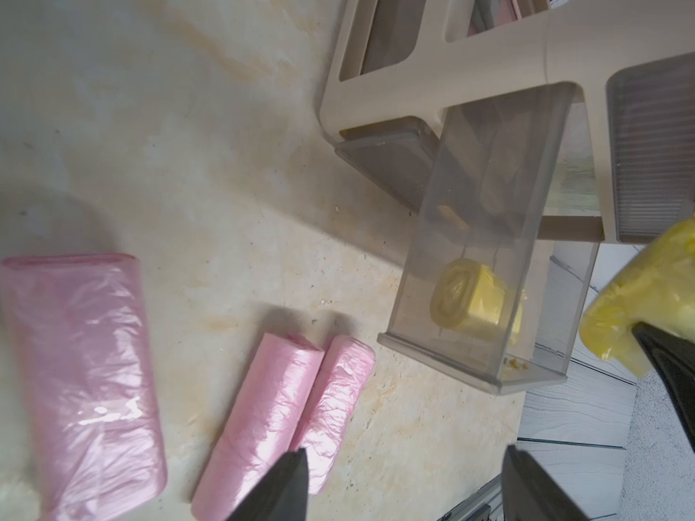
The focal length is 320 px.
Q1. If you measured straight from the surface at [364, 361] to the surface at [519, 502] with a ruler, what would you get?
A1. 16.1cm

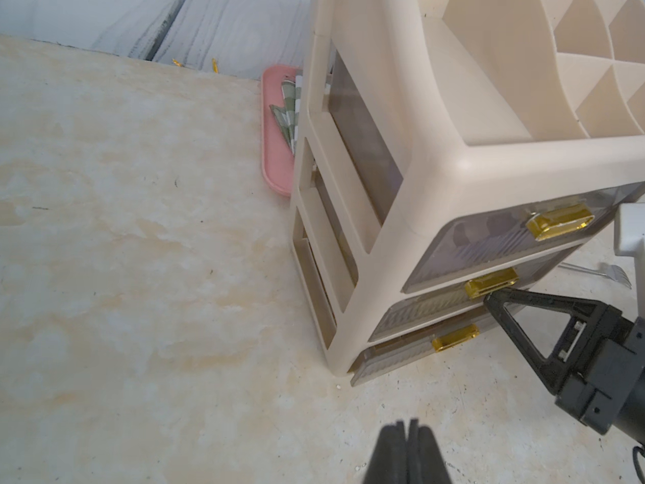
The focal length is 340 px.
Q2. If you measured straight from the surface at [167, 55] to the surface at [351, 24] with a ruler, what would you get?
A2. 40.3cm

